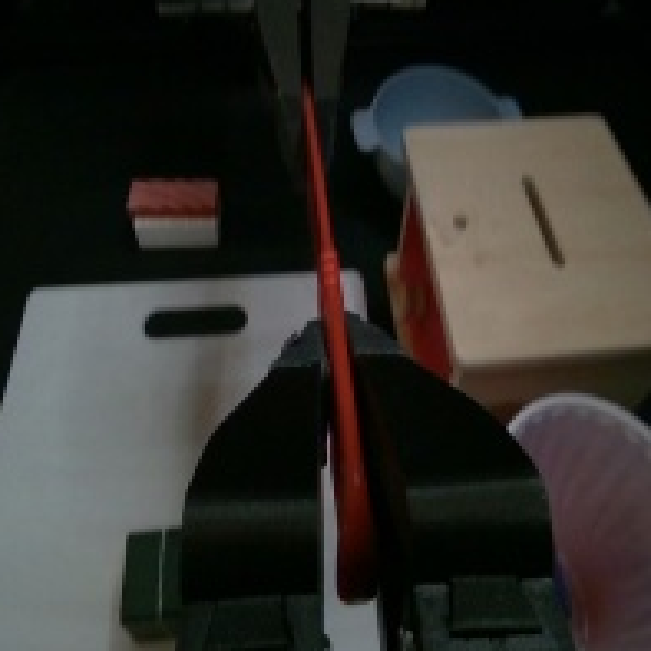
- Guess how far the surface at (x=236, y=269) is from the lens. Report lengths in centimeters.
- 43.4 centimeters
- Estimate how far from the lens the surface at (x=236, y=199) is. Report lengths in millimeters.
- 472 millimeters
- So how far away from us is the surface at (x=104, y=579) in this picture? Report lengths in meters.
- 0.313 meters
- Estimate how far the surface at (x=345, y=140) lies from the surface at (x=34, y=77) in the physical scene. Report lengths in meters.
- 0.344 meters
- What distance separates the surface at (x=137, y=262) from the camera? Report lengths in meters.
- 0.432 meters
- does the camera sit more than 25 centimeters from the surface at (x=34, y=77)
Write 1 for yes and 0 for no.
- 1
